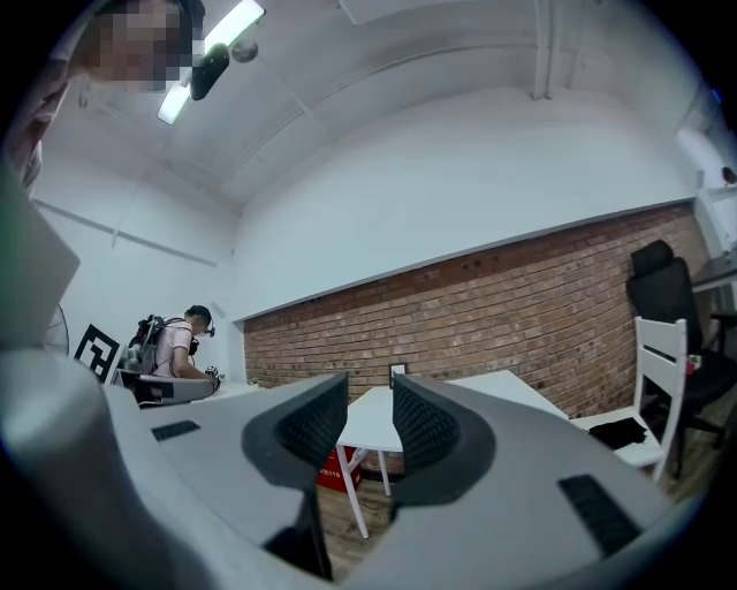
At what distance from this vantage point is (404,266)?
3.176ft

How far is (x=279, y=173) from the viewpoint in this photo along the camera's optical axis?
177.8 centimetres

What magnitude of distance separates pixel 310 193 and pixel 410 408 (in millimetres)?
1804

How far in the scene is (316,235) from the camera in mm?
1304

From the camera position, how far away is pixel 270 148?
143.9 centimetres

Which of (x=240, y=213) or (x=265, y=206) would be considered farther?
(x=240, y=213)

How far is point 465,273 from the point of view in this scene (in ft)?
3.088

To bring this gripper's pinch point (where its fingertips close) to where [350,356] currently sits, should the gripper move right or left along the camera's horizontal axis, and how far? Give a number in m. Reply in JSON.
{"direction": "left", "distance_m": 0.130}

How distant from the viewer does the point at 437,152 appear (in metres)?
1.005

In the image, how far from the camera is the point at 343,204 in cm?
124.9

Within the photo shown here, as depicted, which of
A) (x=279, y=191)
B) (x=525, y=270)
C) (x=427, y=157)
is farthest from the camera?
(x=279, y=191)

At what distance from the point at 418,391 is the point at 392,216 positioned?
3.667 ft

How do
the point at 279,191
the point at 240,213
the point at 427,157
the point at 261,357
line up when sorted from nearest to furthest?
the point at 427,157 → the point at 261,357 → the point at 279,191 → the point at 240,213

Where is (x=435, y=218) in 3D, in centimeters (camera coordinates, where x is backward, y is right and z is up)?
(-93.2, 38.2, 43.1)

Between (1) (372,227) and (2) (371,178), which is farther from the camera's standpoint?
(2) (371,178)

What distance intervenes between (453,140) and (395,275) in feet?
3.729

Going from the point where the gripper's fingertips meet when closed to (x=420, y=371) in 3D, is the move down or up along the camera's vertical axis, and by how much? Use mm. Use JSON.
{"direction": "down", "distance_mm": 413}

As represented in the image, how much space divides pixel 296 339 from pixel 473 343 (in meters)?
1.314

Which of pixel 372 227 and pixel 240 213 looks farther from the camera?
pixel 240 213

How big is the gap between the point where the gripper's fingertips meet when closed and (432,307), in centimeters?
95.9

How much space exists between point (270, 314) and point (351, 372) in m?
1.052

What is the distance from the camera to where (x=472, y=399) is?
6.6cm

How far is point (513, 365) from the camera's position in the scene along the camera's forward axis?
73.3 cm

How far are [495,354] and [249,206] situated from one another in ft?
10.343

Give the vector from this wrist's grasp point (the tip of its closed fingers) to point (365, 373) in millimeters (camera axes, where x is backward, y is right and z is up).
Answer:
(-966, -26, -486)

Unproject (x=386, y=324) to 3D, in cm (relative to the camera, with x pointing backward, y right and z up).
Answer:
(-108.7, 10.0, -20.7)

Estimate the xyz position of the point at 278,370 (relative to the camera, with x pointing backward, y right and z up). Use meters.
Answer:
(-1.403, -0.852, -0.724)
